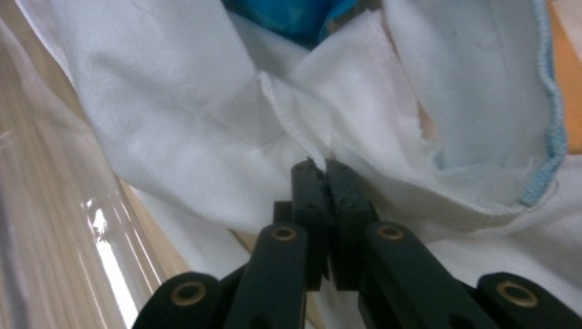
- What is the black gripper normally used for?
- It is used for grasping and holding objects so they can be moved.
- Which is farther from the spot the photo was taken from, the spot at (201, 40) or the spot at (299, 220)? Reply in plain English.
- I'd go with the spot at (201, 40).
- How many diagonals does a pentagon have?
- A pentagon has five diagonals.
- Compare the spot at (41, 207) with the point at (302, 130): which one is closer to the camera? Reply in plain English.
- The point at (302, 130) is the nearer one.
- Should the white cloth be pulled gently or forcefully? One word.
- Gently
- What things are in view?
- A black gripper, white cloth, a light blue stitched edge, a shiny blue item, an orange patch, clear plastic and a wood-grain surface.
